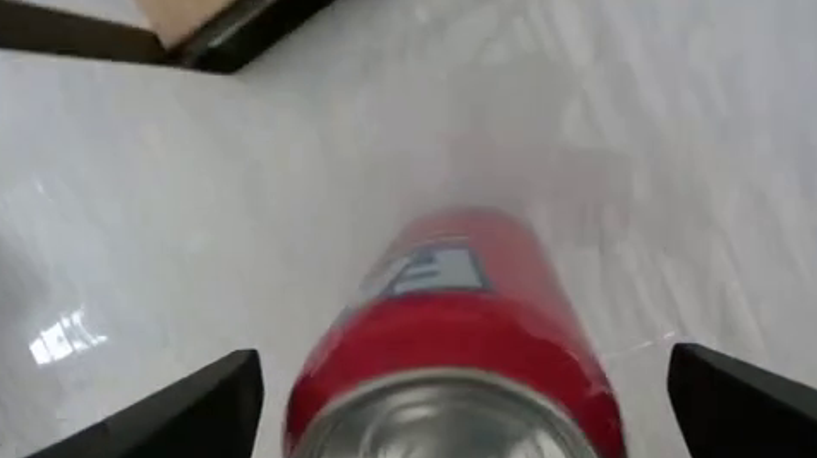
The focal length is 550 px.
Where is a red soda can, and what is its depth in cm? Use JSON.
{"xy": [457, 457], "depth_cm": 8.3}
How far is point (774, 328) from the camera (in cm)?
19.5
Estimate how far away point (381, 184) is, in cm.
19.8
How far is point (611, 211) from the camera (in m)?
0.191
